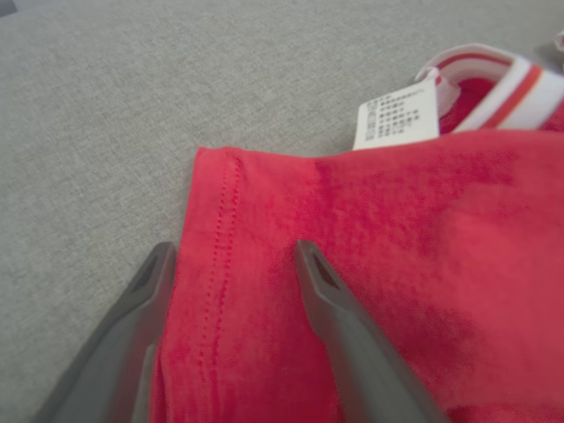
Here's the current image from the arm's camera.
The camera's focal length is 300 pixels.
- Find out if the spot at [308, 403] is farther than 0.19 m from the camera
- Nope
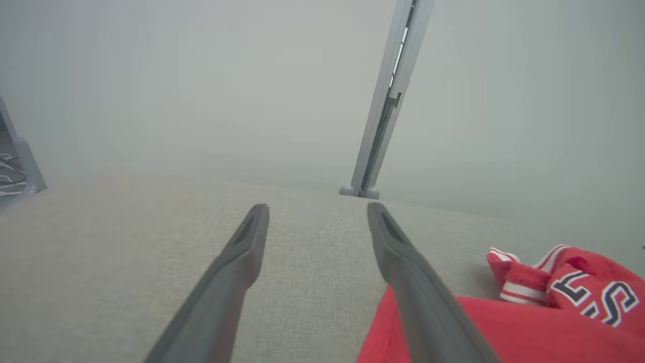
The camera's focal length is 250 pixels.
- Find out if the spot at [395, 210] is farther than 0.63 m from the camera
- Nope
